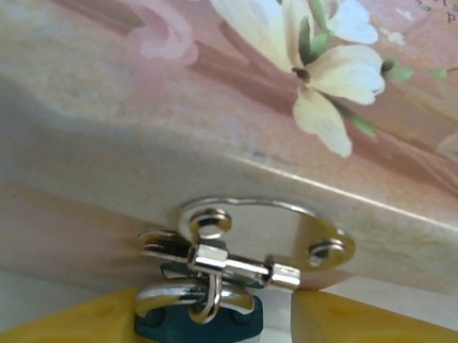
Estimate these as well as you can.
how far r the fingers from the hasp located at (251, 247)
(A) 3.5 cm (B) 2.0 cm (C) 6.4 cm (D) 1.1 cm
A
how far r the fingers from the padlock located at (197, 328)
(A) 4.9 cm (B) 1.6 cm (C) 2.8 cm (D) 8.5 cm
B
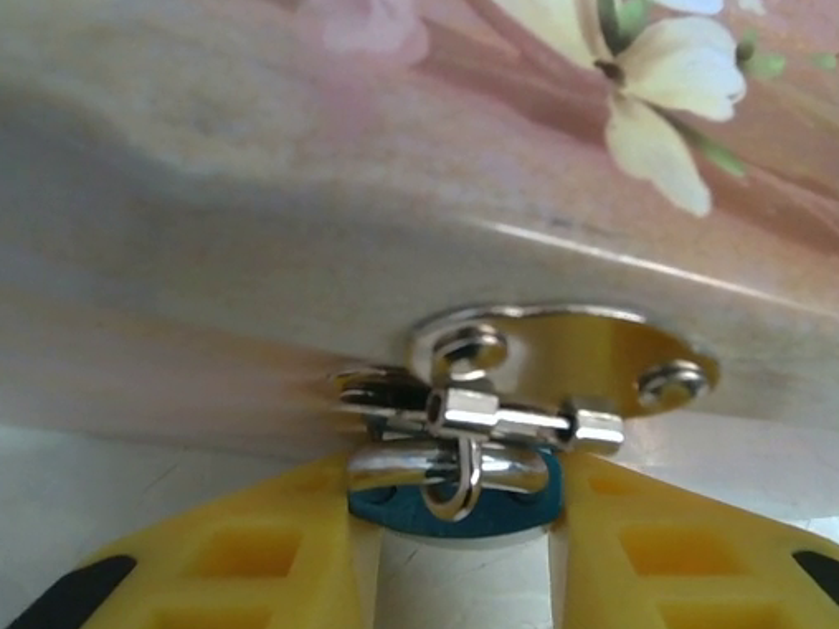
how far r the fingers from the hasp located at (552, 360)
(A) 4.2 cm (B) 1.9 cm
A
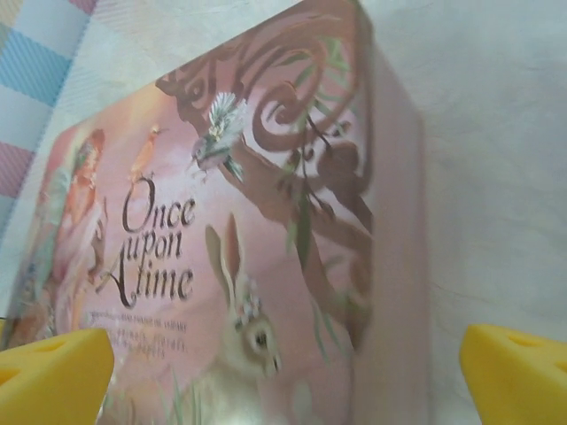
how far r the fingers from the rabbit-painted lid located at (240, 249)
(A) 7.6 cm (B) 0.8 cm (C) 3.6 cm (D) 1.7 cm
C
